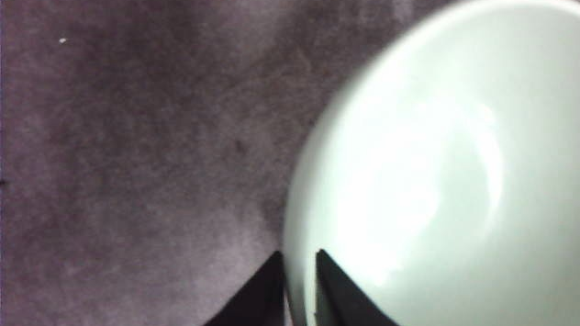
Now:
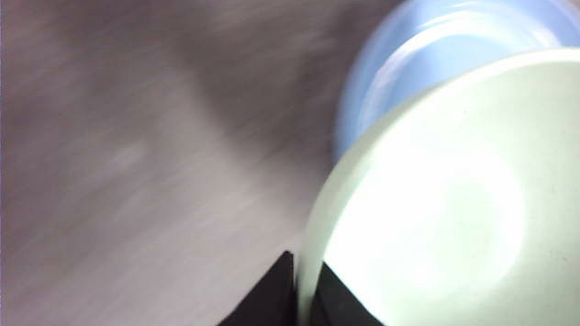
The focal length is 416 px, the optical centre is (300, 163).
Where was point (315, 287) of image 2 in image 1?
on the gripper
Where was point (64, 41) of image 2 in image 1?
out of view
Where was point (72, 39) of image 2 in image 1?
out of view
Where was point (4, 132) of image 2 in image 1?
out of view
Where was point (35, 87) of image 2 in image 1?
out of view
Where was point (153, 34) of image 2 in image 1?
out of view
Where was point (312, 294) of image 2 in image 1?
on the gripper
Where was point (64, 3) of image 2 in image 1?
out of view
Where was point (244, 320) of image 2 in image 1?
on the gripper
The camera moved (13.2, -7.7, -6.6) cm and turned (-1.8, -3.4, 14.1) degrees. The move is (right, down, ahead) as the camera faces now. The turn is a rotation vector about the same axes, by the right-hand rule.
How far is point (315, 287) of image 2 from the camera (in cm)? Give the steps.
Same point in image 1: it moves with the camera, so can't triangulate
Depth ~ 9.8 cm
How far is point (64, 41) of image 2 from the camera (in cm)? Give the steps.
Same point in image 1: out of view, so can't triangulate
Depth ~ 21.9 cm
